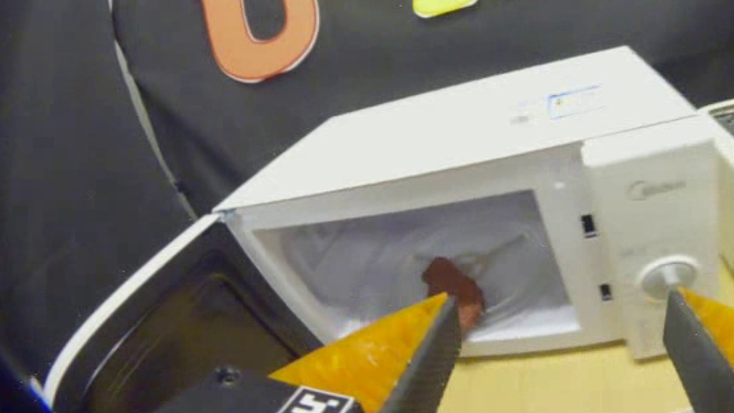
Range to the spot at <621, 221>? -> Approx. 21.4 cm.
Can you estimate how far the microwave oven at <486, 193> is from the spot at <285, 112>? -> Approx. 60.0 cm.
Which is nearer to us in this shot, the microwave oven at <486, 193> or the spot at <285, 112>? -> The microwave oven at <486, 193>.
Tell me the distance from the viewpoint to the spot at <505, 65>. -> Approx. 61.8 cm.
Distance of the spot at <374, 264> from the lens? -> Approx. 54.4 cm.
Please tell me the depth of the spot at <347, 17> as seen from the camera. -> Approx. 65.1 cm.
